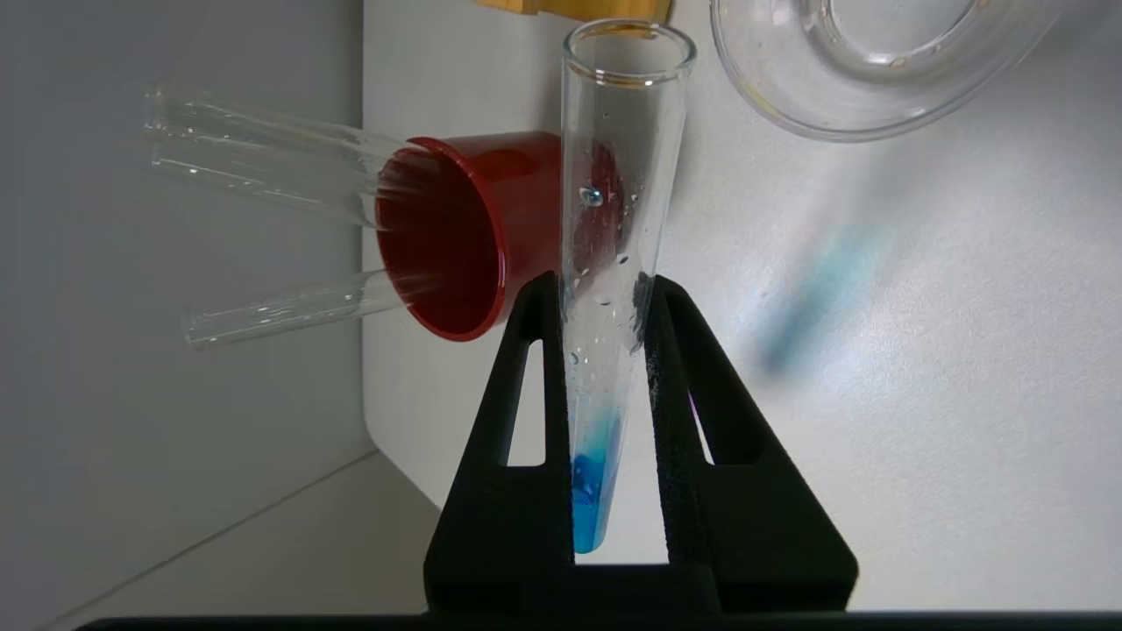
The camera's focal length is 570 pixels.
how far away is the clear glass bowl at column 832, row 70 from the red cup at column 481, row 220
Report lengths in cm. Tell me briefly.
Around 16 cm, point to point.

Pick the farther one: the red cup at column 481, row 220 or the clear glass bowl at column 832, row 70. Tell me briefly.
The red cup is the farther one.

